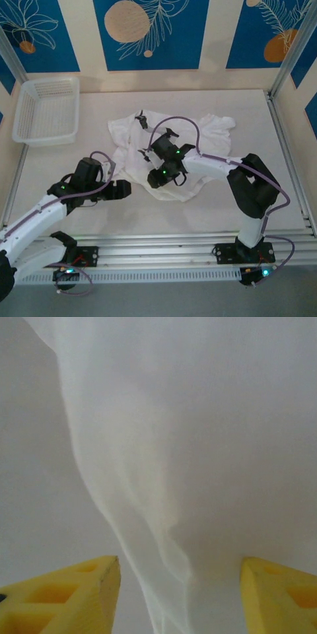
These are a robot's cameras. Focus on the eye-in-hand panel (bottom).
Does the end effector have to travel left to line up with the t-shirt at 230,449?
a) No
b) Yes
=> a
Range to the t-shirt at 230,449?
a) 0.071 m
b) 0.132 m
=> b
Say whether I should move up or down, in my camera's view, to point at the t-shirt at 230,449.
a) down
b) up
=> b
